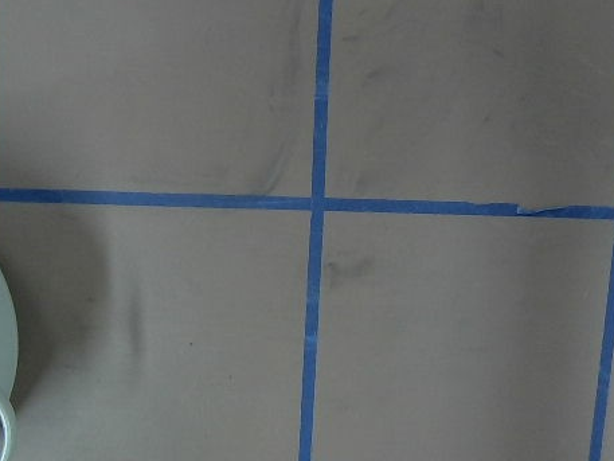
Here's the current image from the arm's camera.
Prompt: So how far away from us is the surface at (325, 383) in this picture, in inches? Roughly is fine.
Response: 19

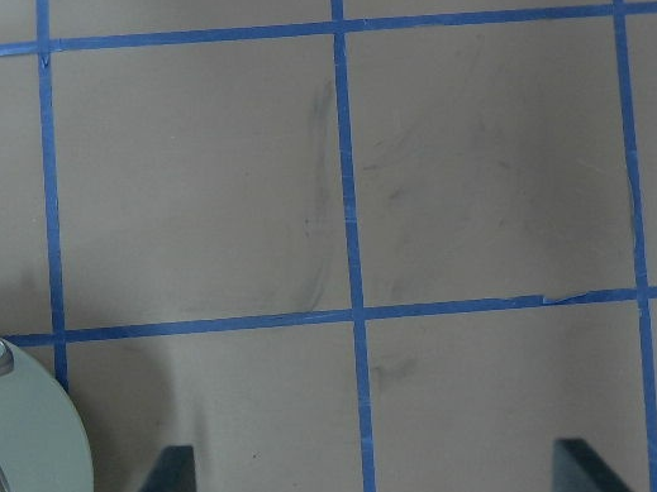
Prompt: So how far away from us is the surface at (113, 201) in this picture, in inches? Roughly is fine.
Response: 19

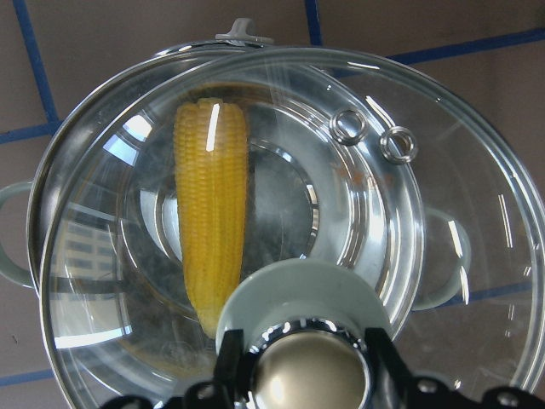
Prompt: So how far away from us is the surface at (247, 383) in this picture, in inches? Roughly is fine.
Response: 5

